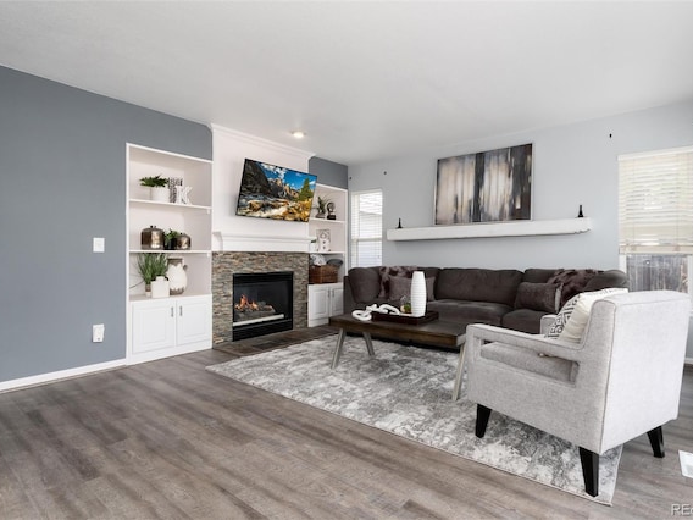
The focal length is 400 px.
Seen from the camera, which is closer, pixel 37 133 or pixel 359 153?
pixel 37 133

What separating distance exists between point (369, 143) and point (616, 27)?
3202mm

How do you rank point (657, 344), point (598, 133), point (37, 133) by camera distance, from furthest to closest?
point (598, 133) > point (37, 133) > point (657, 344)

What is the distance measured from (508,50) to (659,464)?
2.76m

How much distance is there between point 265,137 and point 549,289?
385cm

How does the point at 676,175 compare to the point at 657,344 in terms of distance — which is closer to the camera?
the point at 657,344

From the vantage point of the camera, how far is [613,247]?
13.9ft

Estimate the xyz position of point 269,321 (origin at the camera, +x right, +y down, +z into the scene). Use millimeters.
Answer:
(-1055, 844, 5489)

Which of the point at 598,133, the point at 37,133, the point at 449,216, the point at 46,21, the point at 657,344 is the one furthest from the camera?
the point at 449,216

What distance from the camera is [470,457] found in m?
2.08

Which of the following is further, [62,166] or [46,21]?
[62,166]

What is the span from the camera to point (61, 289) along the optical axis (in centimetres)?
360

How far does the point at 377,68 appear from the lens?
3196 millimetres

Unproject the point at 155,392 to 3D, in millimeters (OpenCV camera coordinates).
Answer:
(-1494, 1038, 3175)

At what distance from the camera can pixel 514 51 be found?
2892 mm

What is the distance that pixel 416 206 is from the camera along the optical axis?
5932 mm

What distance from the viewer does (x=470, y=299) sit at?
496 centimetres

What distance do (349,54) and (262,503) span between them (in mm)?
2888

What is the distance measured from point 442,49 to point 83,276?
11.9 ft

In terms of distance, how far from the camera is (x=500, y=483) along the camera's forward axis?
6.02ft

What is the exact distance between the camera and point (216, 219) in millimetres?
4830

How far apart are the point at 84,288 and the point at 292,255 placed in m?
2.61

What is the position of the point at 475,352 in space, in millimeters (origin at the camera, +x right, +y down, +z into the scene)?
(752, 537, 2294)
